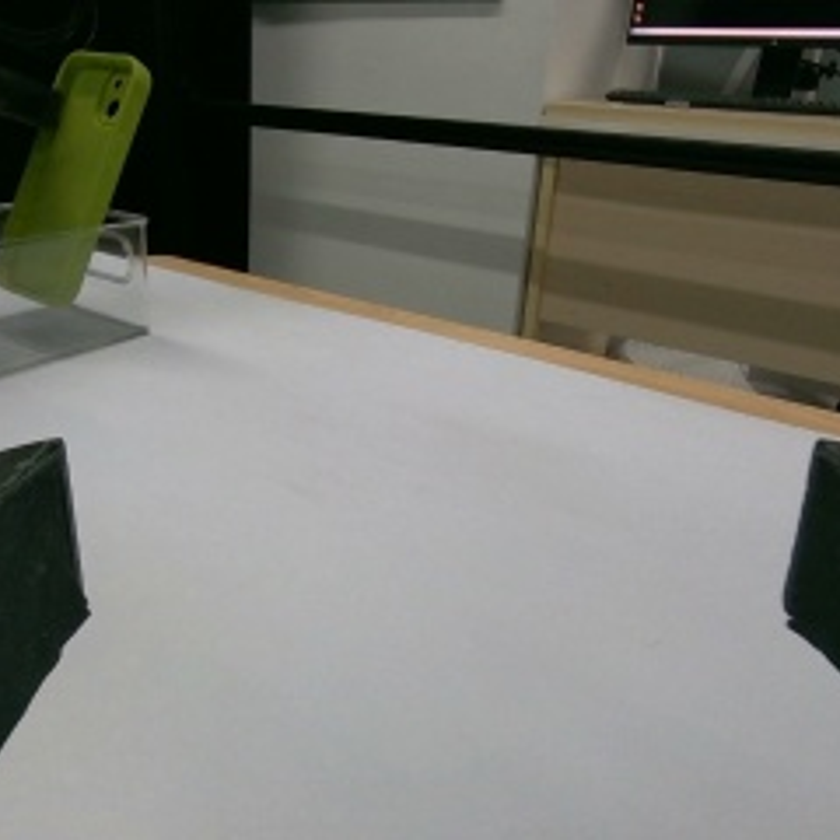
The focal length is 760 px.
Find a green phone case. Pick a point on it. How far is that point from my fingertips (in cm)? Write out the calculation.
Where the fingertips would meet: pixel (422, 463), depth ≈ 11.2 cm
Green phone case: pixel (103, 82), depth ≈ 43.5 cm
Ahead = object depth - fingertip depth = 43.5 - 11.2 = 32.3 cm
Right of the fingertips ≈ -15.8 cm
Down from the fingertips ≈ -20.0 cm
Total distance = √(ahead² + right² + down²) = √(32.3² + (-15.8)² + (-20.0)²) = 41.1 cm
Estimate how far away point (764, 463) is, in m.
0.361
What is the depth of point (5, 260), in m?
0.401
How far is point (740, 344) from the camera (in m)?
1.399
